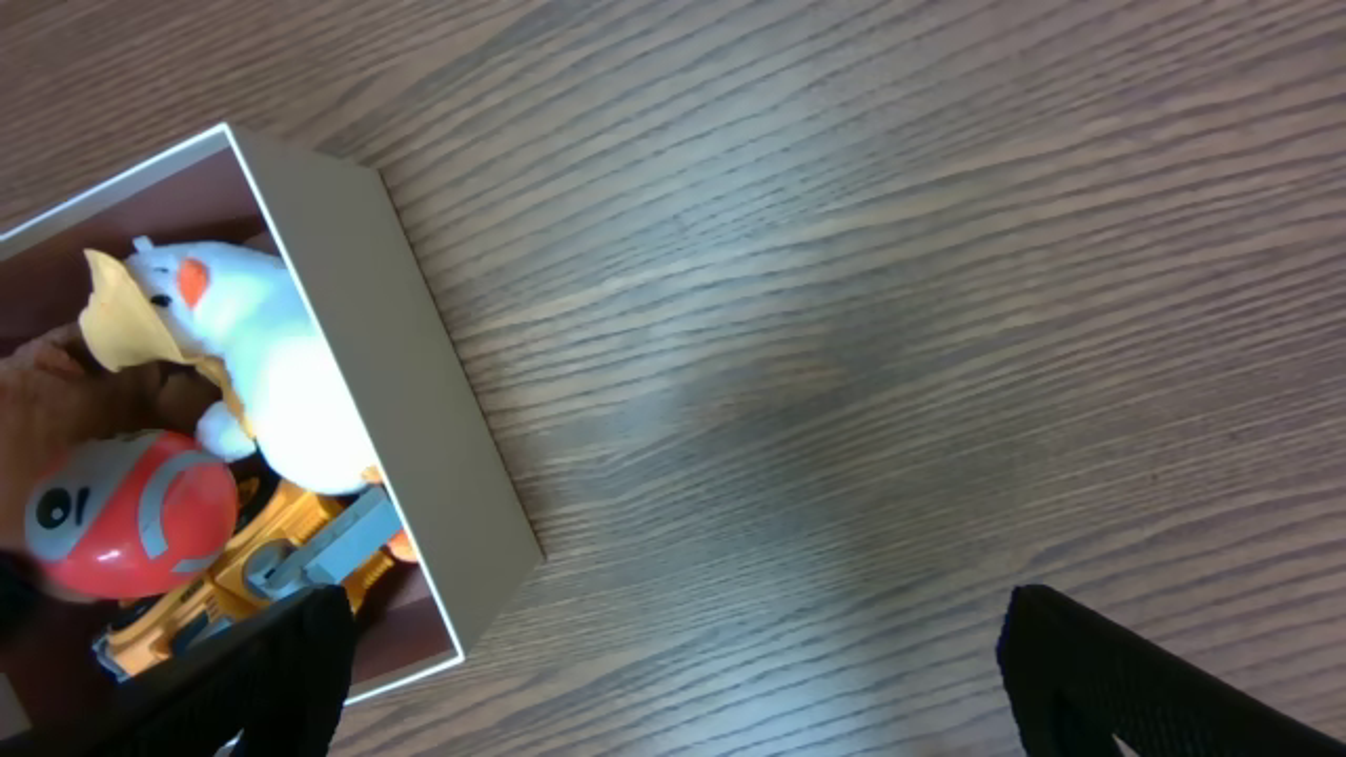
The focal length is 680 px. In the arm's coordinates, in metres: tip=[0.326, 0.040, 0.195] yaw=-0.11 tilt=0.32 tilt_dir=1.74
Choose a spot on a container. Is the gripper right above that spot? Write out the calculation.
Container: pixel (423, 379)
Going straight down, the gripper lands at: (712, 401)
Error right in the image ≈ -0.112 m
Error up in the image ≈ 0.013 m
Image right, in the arm's axes = (cos(yaw), sin(yaw)) = (cos(-0.11), sin(-0.11)) = (0.994, -0.110)
Image up, in the arm's axes = (-sin(yaw), cos(yaw)) = (0.110, 0.994)
Move = error right · image right + error up · image up = -0.112 · (0.994, -0.110) + 0.013 · (0.110, 0.994) = (-0.110, 0.025) m
Target = tip + move = (0.326, 0.040) + (-0.110, 0.025) = (0.216, 0.065) m
Distance to move = √((-0.110)² + 0.025²) = 0.113 m
Lined up (within 0.02 m)? 0.113 ≥ 0.02, so no
